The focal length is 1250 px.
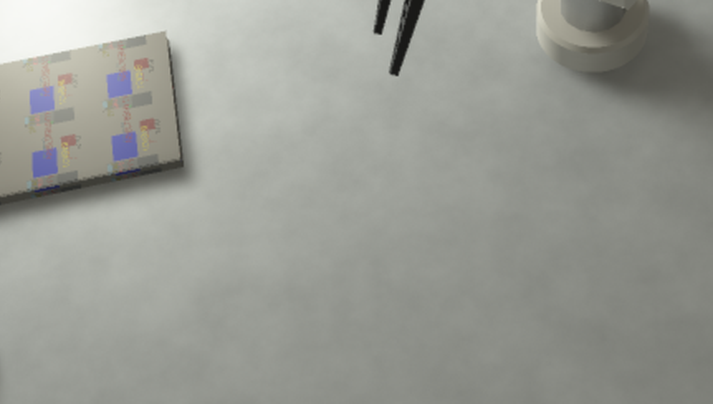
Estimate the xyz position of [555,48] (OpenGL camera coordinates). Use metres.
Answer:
(0.179, 0.138, -1.118)

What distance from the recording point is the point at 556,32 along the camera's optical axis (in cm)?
111.1

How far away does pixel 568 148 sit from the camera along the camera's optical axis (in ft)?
3.562

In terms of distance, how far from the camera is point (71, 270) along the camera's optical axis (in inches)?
42.54

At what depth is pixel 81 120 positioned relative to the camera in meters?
1.150

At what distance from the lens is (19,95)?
46.23 inches

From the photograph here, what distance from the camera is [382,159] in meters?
1.103

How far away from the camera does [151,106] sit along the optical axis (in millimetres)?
1149

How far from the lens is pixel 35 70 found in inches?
46.77

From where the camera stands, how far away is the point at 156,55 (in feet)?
3.873
